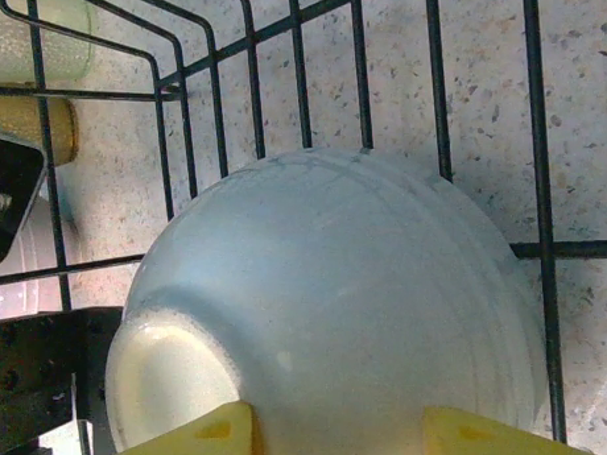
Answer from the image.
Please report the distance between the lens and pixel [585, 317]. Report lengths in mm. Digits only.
132
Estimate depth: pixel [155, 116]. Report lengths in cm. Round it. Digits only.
30
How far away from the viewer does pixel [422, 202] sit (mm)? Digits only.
110
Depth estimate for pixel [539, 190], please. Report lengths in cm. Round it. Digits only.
14
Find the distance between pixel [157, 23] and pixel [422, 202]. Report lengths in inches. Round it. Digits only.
9
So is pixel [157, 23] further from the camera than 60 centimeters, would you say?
nope
